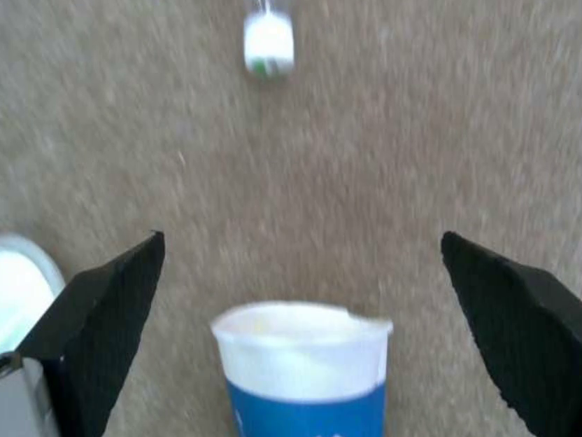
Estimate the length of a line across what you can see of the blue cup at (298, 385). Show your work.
Physical size ~ 7.5 cm
Endpoints: (227, 384), (384, 387)
Apparent size = sqrt((384 - 227)**2 + (387 - 384)**2) = 157 px
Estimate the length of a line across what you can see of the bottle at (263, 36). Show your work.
Physical size ~ 3.3 cm
Endpoints: (244, 36), (293, 36)
Apparent size = 293 - 244 = 49 px
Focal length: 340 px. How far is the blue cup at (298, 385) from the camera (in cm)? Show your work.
Distance from the camera = focal length * physical size / apparent size = 340 * 7.5 / 157 = 16.2 cm
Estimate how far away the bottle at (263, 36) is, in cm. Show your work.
Distance from the camera = focal length * physical size / apparent size = 340 * 3.3 / 49 = 22.9 cm
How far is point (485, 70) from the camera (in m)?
0.225
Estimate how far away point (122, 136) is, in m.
0.252
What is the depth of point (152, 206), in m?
0.245
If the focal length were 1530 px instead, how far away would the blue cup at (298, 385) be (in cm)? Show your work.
Distance from the camera = focal length * physical size / apparent size = 1530 * 7.5 / 157 = 73.1 cm
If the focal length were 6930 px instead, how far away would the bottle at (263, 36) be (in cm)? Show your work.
Distance from the camera = focal length * physical size / apparent size = 6930 * 3.3 / 49 = 466.7 cm
